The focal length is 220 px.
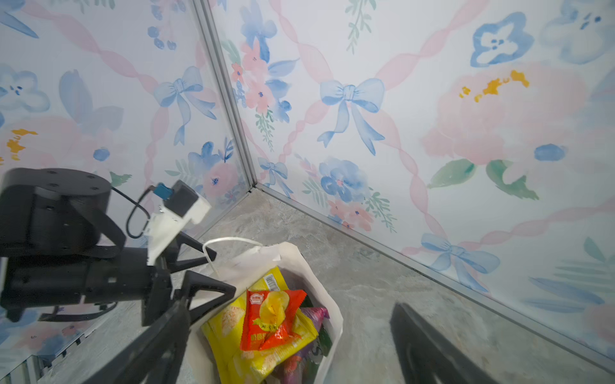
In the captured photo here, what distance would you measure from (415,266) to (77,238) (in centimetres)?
65.5

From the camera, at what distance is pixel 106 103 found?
0.472 m

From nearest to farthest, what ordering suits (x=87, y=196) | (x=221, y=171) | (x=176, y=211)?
(x=87, y=196), (x=176, y=211), (x=221, y=171)

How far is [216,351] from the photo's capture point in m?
0.310

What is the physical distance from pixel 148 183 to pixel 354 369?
65.0 centimetres

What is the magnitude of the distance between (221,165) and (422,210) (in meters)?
0.634

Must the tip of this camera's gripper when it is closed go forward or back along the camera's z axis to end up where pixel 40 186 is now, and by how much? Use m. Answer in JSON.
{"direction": "forward", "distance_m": 0.087}

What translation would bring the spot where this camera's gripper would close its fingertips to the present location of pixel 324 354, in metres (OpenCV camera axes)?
(0.049, 0.169, 0.218)

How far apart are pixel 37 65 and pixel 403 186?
2.426 ft

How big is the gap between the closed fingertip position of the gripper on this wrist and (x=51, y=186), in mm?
234

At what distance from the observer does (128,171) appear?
1.803ft

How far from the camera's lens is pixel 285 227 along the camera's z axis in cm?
69.8

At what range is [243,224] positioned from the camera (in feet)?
2.388

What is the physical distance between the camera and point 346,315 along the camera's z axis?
496mm

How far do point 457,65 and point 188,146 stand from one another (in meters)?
0.657

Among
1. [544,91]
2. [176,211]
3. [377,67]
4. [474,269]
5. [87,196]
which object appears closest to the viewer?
[87,196]

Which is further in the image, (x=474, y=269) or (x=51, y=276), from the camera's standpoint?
(x=474, y=269)

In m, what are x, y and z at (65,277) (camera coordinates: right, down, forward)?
(-0.215, 0.077, 0.206)

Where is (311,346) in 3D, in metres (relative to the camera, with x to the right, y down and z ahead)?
(0.029, 0.208, 0.311)

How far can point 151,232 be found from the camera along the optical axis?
0.266 meters

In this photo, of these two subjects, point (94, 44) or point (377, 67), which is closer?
point (377, 67)

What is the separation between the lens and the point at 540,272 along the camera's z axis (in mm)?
408

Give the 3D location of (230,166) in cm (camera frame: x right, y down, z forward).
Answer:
(-22.7, -9.0, 81.1)

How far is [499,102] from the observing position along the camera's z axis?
32.1cm

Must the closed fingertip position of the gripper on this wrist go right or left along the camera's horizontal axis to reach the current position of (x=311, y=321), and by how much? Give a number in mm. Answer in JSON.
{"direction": "right", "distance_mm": 31}

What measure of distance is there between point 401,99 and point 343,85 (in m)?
0.122

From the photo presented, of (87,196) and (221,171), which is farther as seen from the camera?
(221,171)
